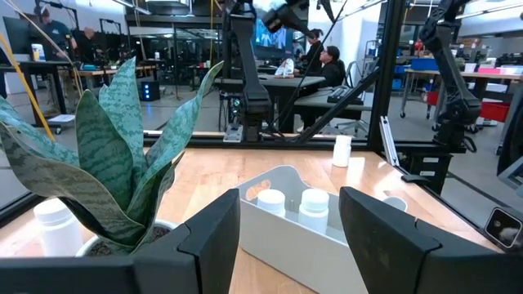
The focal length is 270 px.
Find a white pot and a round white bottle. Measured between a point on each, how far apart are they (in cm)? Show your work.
White pot: pixel (91, 244), depth ≈ 25.2 cm
Round white bottle: pixel (313, 216), depth ≈ 35.2 cm
Difference in the image plane ≈ 23.1 cm
Depth difference = 35.2 − 25.2 = 10.0 cm
Straight-line distance = √(difference in the image plane² + depth difference²) = √(23.1² + 10.0²) = 25.2 cm
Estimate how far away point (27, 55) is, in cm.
336.0
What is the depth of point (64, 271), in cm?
3.5
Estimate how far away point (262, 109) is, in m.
0.741
